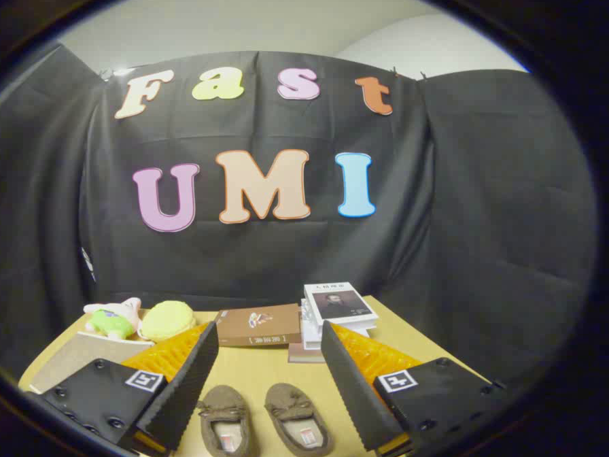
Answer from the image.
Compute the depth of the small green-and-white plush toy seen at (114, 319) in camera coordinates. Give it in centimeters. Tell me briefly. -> It's 39.7 centimeters away.
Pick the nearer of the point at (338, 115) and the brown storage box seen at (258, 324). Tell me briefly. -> The brown storage box seen at (258, 324) is closer.
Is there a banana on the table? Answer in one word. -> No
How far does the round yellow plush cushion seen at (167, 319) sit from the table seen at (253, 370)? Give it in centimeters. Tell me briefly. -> 27.2 centimeters or so.
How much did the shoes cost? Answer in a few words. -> Can't tell from the photo
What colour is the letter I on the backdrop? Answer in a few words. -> Light blue
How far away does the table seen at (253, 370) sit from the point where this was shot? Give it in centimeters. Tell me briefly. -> Roughly 41.9 centimeters.
